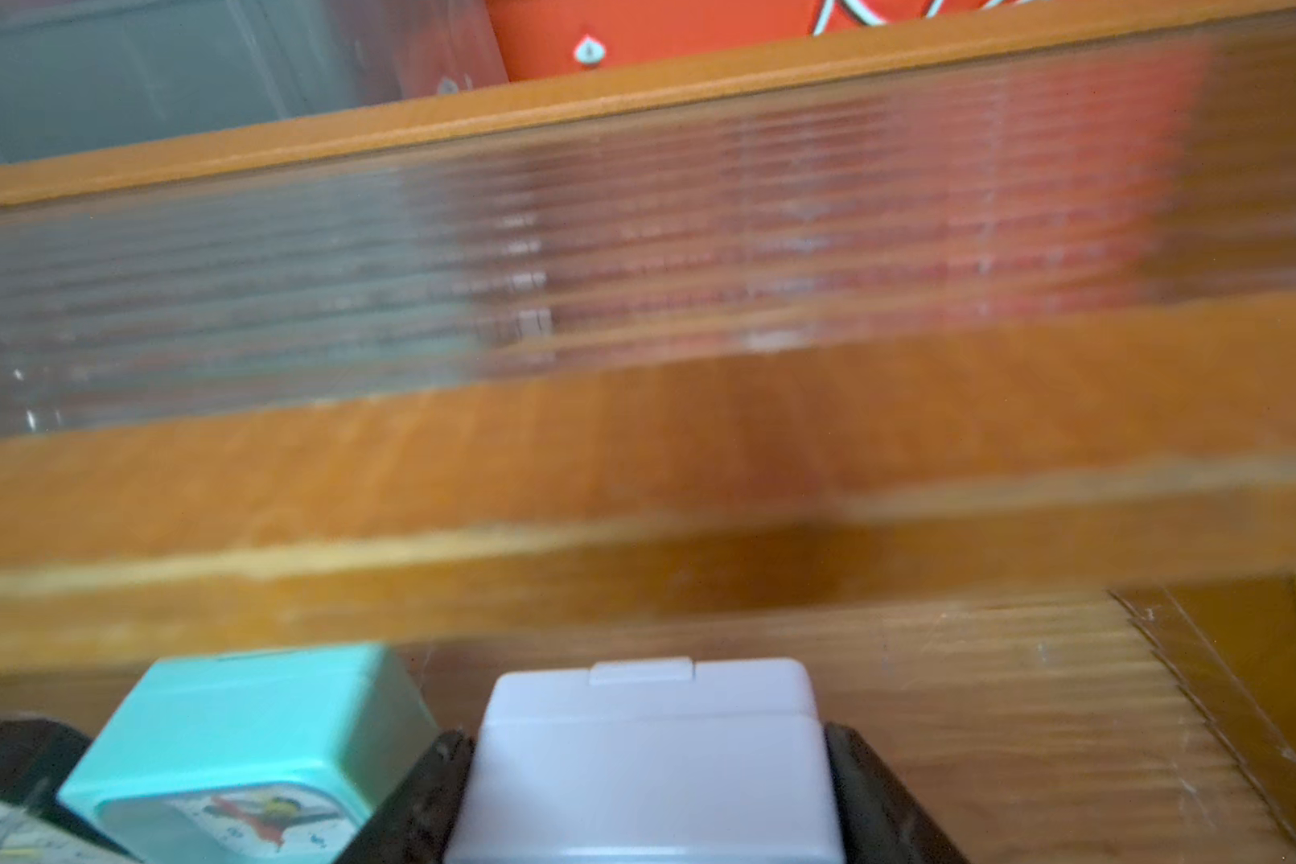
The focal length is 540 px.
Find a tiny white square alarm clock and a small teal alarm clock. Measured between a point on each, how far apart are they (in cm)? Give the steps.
Tiny white square alarm clock: at (649, 824), depth ≈ 7.4 cm
Small teal alarm clock: at (241, 763), depth ≈ 11.2 cm
Gap across the image ≈ 8.5 cm
Depth gap = 11.2 − 7.4 = 3.8 cm
Total distance = √(gap across the image² + depth gap²) = √(8.5² + 3.8²) = 9.3 cm
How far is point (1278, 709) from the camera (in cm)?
14.2
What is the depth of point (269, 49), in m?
0.183
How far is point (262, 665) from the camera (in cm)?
12.6
